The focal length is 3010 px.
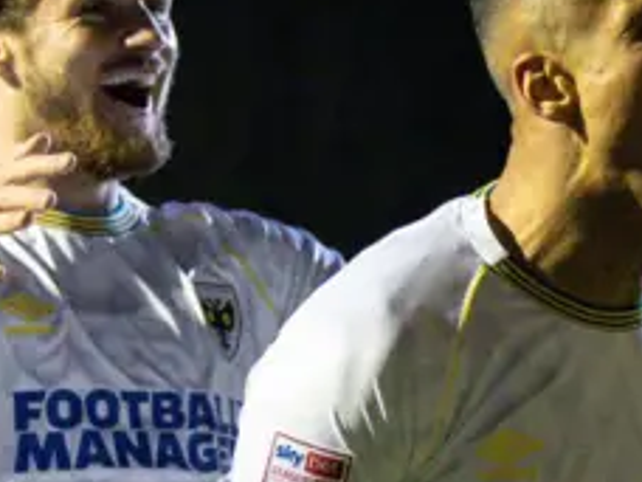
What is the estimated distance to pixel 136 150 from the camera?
163 inches

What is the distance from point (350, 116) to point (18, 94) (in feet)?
52.9

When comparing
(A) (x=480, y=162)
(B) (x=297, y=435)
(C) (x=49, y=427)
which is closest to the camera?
(B) (x=297, y=435)

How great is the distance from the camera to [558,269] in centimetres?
344

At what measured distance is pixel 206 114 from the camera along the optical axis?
20699 millimetres

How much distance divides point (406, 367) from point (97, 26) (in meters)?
1.10

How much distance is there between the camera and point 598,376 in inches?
136

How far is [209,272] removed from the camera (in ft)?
13.9

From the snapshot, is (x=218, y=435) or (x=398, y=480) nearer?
(x=398, y=480)

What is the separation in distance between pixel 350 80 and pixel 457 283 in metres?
17.3

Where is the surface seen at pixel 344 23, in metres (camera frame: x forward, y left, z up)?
(20.84, -0.17, 1.50)

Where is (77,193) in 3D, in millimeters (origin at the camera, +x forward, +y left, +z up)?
(4228, 340, 67)

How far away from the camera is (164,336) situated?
415cm

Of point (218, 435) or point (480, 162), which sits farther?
point (480, 162)

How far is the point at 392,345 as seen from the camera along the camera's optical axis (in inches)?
128

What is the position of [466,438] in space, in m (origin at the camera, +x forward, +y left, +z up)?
(3.33, -0.16, -0.22)

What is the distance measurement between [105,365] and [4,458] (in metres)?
0.19

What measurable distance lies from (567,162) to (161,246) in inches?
39.0

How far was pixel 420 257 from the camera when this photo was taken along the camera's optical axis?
3.38 meters

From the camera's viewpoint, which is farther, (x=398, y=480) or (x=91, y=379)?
(x=91, y=379)

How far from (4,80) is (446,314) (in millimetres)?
1145

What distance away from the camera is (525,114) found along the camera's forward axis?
11.3 ft

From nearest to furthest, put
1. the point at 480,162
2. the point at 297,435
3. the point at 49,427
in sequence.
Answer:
the point at 297,435 → the point at 49,427 → the point at 480,162
